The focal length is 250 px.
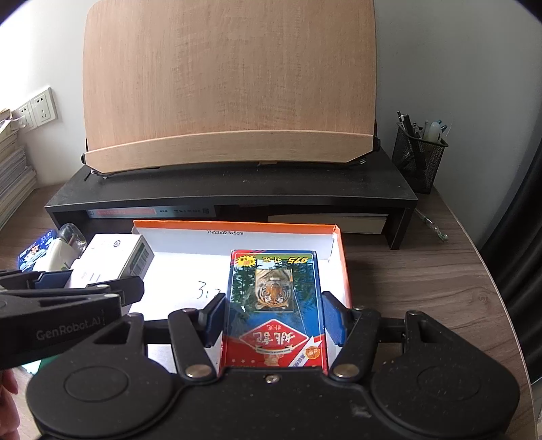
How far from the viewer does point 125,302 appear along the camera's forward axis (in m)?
0.13

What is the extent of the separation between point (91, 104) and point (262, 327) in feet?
1.19

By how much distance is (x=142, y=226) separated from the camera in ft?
0.87

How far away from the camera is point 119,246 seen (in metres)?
0.17

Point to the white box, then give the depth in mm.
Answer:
[113,261], 157 mm

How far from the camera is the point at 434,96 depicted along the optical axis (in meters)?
0.33

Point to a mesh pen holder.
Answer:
(418, 159)

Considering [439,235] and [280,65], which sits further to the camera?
[439,235]

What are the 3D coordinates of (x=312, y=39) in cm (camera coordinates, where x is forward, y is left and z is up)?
(21.4, -4.5, 22.0)

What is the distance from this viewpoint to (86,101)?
0.25m

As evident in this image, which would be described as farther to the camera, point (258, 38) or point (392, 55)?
point (392, 55)

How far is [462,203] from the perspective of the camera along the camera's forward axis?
0.48 meters

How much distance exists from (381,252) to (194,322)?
9.83 inches

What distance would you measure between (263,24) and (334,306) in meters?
0.29

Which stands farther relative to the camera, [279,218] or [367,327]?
[279,218]

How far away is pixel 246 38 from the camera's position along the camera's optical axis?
217mm

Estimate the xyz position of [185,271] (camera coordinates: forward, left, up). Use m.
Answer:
(0.268, 0.095, -0.038)

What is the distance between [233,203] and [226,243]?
0.149 feet

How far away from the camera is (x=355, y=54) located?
219 millimetres
